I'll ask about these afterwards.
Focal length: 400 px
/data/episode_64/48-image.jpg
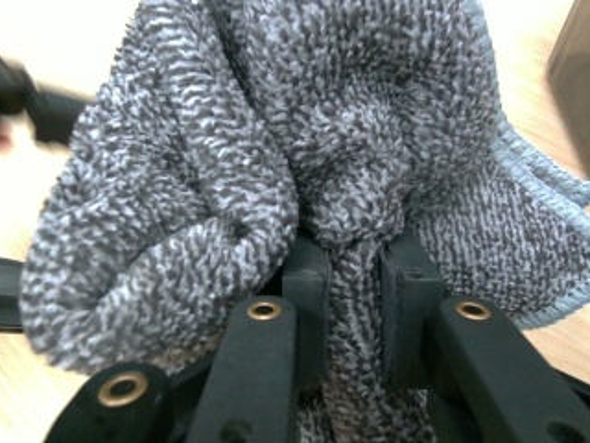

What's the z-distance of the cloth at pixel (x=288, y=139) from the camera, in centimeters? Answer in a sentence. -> The distance between the lens and the cloth at pixel (x=288, y=139) is 8.2 centimetres.
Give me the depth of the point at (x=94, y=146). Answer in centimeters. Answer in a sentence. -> From the lens, the point at (x=94, y=146) is about 8.2 centimetres away.
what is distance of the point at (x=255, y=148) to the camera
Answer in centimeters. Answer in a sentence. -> Along the camera's viewing axis, the point at (x=255, y=148) is 8.0 centimetres out.
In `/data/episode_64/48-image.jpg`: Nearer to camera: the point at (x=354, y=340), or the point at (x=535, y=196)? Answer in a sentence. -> Comparing the point at (x=354, y=340) with the point at (x=535, y=196), the nearer to the camera is the point at (x=354, y=340).
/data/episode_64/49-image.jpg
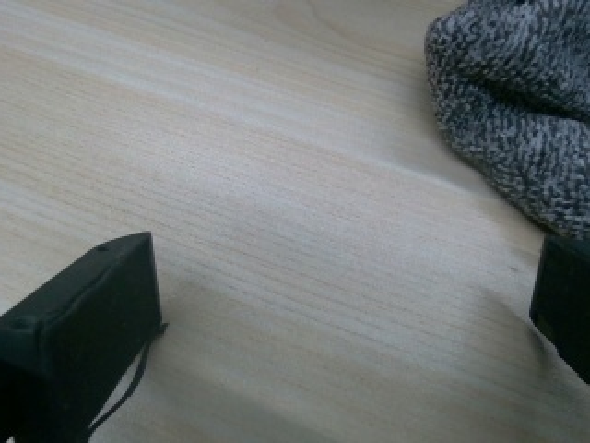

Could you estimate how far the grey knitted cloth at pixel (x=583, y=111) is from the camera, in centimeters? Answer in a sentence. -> The scene depth at the grey knitted cloth at pixel (x=583, y=111) is 10.1 centimetres.
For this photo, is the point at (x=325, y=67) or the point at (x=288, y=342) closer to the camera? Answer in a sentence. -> Of the point at (x=325, y=67) and the point at (x=288, y=342), nearest the camera position is the point at (x=288, y=342).
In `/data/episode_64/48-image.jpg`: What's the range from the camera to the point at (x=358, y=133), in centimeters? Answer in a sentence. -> In camera coordinates, the point at (x=358, y=133) has a depth of 8.2 centimetres.
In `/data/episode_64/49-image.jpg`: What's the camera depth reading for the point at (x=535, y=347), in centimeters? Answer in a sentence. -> The distance between the lens and the point at (x=535, y=347) is 9.4 centimetres.
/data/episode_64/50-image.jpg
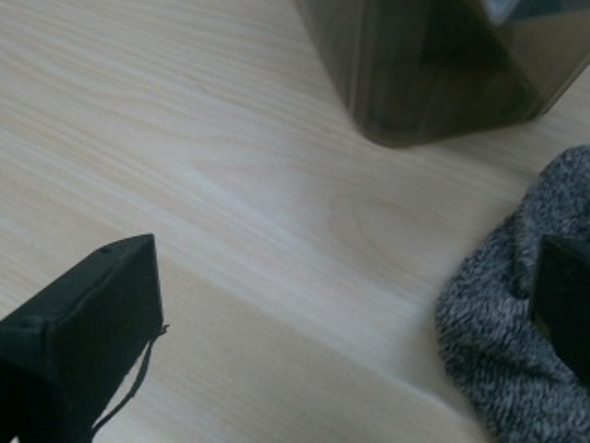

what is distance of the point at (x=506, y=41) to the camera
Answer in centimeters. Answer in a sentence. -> In this image, the depth of the point at (x=506, y=41) is roughly 16.5 centimetres.
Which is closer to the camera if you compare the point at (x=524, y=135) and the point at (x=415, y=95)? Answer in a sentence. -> From the camera's viewpoint, the closer of the point at (x=524, y=135) and the point at (x=415, y=95) is the point at (x=415, y=95).
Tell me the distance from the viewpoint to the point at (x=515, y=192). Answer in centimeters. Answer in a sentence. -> From where the picture was taken, the point at (x=515, y=192) is about 20.8 centimetres away.
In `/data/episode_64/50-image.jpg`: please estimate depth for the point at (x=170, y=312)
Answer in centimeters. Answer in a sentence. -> The distance between the camera and the point at (x=170, y=312) comes out to 17.6 centimetres.
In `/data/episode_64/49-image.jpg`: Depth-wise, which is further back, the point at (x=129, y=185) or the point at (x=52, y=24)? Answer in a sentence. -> Of the point at (x=129, y=185) and the point at (x=52, y=24), the more distant from the viewpoint is the point at (x=52, y=24).
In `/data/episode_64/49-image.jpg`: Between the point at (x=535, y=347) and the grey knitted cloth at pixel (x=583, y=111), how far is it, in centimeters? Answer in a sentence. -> The actual distance between the grey knitted cloth at pixel (x=583, y=111) and the point at (x=535, y=347) is close to 6.2 centimetres.
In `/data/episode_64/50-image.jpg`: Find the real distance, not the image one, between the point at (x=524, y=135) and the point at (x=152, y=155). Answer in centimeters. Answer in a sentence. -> From the point at (x=524, y=135) to the point at (x=152, y=155) it is 21.3 centimetres.
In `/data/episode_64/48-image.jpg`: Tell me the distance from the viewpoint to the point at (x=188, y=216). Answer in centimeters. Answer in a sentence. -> Along the camera's viewing axis, the point at (x=188, y=216) is 8.4 centimetres out.
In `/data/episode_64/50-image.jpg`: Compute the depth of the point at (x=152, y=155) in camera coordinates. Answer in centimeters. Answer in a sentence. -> The distance from the camera to the point at (x=152, y=155) is 22.3 centimetres.
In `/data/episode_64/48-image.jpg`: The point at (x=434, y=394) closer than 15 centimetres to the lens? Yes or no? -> yes
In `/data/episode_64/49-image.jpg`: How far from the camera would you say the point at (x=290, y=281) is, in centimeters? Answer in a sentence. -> Relative to the camera, the point at (x=290, y=281) sits at a depth of 10.2 centimetres.
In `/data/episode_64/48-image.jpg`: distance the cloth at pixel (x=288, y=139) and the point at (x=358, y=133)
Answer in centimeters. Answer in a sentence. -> Between the cloth at pixel (x=288, y=139) and the point at (x=358, y=133), the distance is 1.4 centimetres.
